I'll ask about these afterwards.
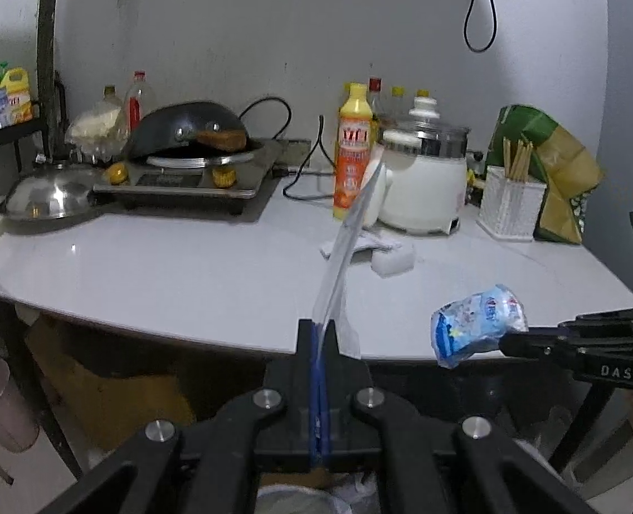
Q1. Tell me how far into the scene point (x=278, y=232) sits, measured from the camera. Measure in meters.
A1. 0.55 m

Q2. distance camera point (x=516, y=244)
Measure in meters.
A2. 0.56 m

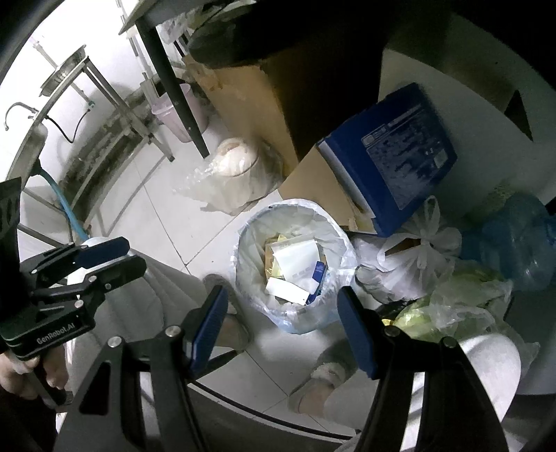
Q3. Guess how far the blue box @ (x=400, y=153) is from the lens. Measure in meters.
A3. 0.28 m

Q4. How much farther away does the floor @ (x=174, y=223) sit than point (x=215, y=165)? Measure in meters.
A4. 0.24 m

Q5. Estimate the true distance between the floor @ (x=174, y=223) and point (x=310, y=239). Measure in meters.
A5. 0.61 m

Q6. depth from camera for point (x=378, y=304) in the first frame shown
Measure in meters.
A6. 0.40 m

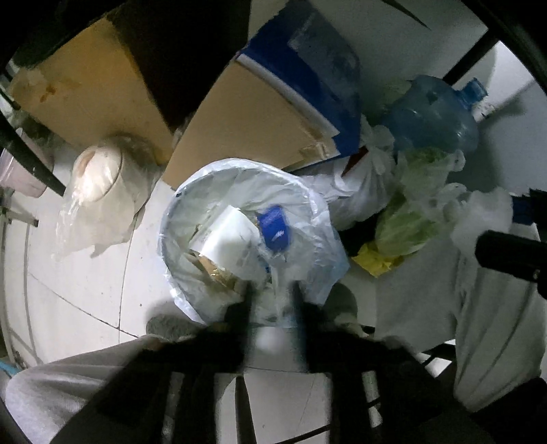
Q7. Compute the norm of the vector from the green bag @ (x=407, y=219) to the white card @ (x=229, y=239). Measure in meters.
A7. 0.34 m

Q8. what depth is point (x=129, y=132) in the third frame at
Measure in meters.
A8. 0.38 m

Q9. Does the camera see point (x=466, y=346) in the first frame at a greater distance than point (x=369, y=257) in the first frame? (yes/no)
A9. no

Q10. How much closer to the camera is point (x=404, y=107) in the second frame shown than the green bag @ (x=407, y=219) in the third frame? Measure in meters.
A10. 0.06 m

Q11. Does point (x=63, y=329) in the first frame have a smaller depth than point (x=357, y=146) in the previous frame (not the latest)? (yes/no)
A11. no

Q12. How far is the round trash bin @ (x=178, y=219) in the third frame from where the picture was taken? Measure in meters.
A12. 0.29 m

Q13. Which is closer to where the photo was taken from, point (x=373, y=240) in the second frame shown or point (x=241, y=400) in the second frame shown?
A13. point (x=373, y=240) in the second frame shown

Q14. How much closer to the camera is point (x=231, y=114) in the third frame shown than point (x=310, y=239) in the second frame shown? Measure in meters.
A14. 0.32 m

